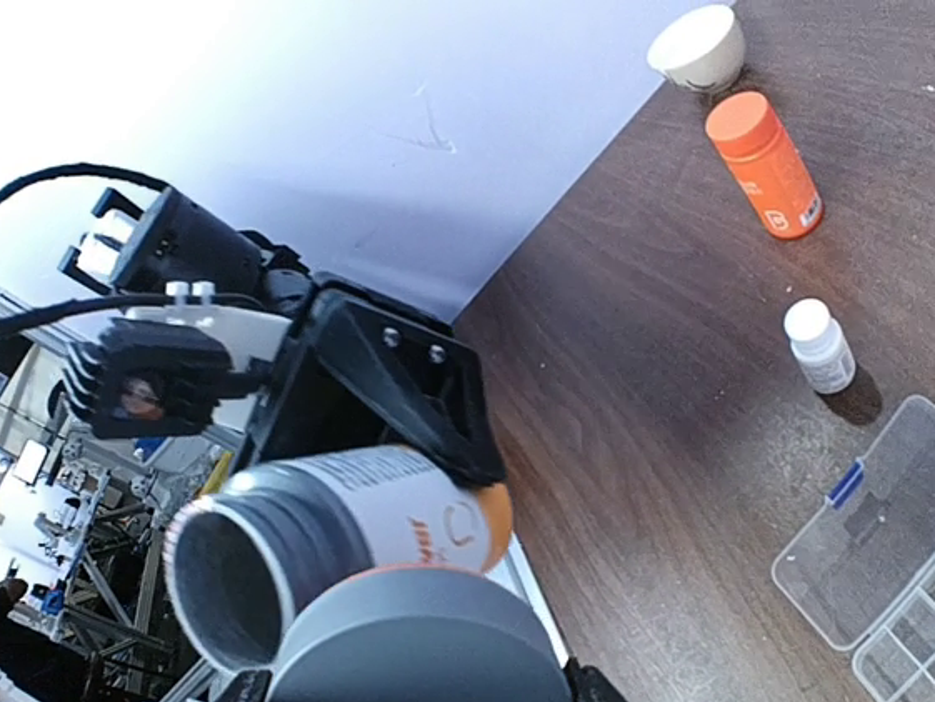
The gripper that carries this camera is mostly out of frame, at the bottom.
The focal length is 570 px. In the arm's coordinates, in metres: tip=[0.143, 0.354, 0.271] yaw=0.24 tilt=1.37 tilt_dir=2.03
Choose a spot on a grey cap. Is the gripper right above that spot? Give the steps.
Grey cap: at (419, 687)
Going straight down, the gripper lands at: (419, 698)
Offset right in the picture ≈ 0.014 m
Offset up in the picture ≈ -0.005 m
Picture right, in the arm's axes = (cos(yaw), sin(yaw)) = (cos(0.24), sin(0.24)) = (0.971, 0.238)
Picture up, in the arm's axes = (-sin(yaw), cos(yaw)) = (-0.238, 0.971)
Move = offset right × picture right + offset up × picture up = 0.014 × (0.971, 0.238) + (-0.005) × (-0.238, 0.971) = (0.015, -0.002) m
Target = tip + move = (0.143, 0.354) + (0.015, -0.002) = (0.158, 0.352) m
Distance to move = √(0.015² + (-0.002)²) = 0.015 m
Lined up (within 0.02 m)? 0.015 < 0.02, so yes
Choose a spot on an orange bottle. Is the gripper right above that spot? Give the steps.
Orange bottle: at (744, 125)
Going straight down, the gripper lands at: (419, 698)
Offset right in the picture ≈ 0.178 m
Offset up in the picture ≈ 0.308 m
Picture right, in the arm's axes = (cos(yaw), sin(yaw)) = (cos(0.24), sin(0.24)) = (0.971, 0.238)
Picture up, in the arm's axes = (-sin(yaw), cos(yaw)) = (-0.238, 0.971)
Move = offset right × picture right + offset up × picture up = 0.178 × (0.971, 0.238) + 0.308 × (-0.238, 0.971) = (0.100, 0.341) m
Target = tip + move = (0.143, 0.354) + (0.100, 0.341) = (0.243, 0.695) m
Distance to move = √(0.100² + 0.341²) = 0.355 m
Lined up (within 0.02 m)? 0.355 ≥ 0.02, so no
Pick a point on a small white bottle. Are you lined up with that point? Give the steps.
Small white bottle: at (814, 332)
Going straight down, the gripper lands at: (419, 698)
Offset right in the picture ≈ 0.118 m
Offset up in the picture ≈ 0.181 m
Picture right, in the arm's axes = (cos(yaw), sin(yaw)) = (cos(0.24), sin(0.24)) = (0.971, 0.238)
Picture up, in the arm's axes = (-sin(yaw), cos(yaw)) = (-0.238, 0.971)
Move = offset right × picture right + offset up × picture up = 0.118 × (0.971, 0.238) + 0.181 × (-0.238, 0.971) = (0.071, 0.204) m
Target = tip + move = (0.143, 0.354) + (0.071, 0.204) = (0.214, 0.558) m
Distance to move = √(0.071² + 0.204²) = 0.216 m
Lined up (within 0.02 m)? 0.216 ≥ 0.02, so no
